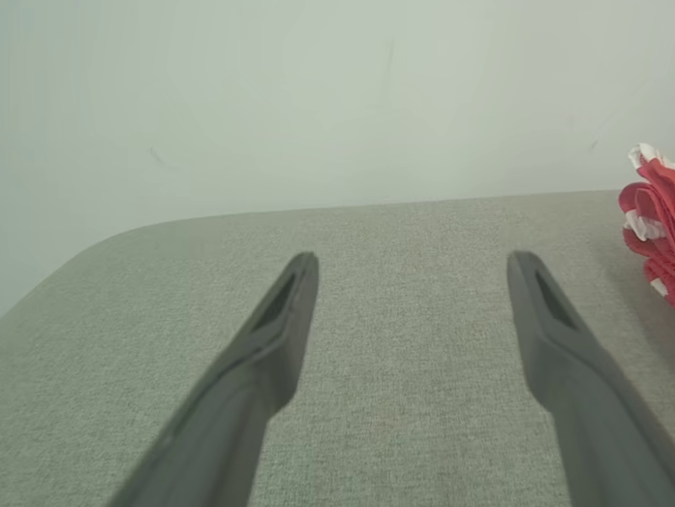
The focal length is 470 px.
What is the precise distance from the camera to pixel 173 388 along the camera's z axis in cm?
29.3

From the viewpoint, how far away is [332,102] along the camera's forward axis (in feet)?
2.052

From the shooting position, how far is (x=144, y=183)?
2.322 ft

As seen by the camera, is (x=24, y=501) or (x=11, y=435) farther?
(x=11, y=435)

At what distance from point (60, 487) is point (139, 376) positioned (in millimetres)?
74

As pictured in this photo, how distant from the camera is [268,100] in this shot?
63.4 centimetres

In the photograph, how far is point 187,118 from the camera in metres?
0.658

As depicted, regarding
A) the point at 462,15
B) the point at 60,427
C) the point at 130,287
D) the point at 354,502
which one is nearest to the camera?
the point at 354,502

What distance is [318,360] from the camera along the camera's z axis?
0.290 m

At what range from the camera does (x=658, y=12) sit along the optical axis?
525 millimetres

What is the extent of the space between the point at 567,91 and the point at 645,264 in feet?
1.223

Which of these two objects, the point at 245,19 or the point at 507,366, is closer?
the point at 507,366

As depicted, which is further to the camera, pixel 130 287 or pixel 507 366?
pixel 130 287

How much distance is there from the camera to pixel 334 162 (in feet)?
2.171

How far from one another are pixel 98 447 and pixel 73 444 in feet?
0.054

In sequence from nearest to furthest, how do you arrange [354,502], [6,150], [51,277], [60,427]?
[354,502] < [60,427] < [51,277] < [6,150]

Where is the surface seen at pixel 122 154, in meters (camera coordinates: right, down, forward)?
(-0.290, -0.136, 0.691)

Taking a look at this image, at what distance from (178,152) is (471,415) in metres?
0.571

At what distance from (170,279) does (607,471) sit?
1.285ft

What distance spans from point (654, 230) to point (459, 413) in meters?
0.169

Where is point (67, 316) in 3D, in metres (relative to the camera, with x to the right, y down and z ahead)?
(-0.206, 0.049, 0.394)

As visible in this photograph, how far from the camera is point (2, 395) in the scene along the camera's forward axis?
1.059ft

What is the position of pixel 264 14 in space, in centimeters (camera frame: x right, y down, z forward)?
(-8.6, -29.2, 58.8)
